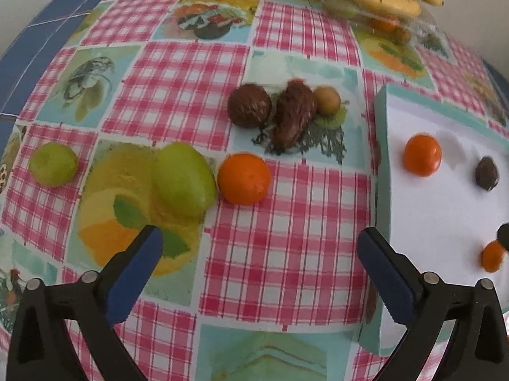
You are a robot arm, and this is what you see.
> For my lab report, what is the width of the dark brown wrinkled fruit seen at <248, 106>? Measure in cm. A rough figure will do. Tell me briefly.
Close to 3 cm.
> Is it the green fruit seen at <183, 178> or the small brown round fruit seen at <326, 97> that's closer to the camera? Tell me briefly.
the green fruit
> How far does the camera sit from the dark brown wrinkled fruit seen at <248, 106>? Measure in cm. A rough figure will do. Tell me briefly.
Close to 17 cm.
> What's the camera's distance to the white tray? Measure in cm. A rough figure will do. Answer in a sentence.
I'd say 17 cm.
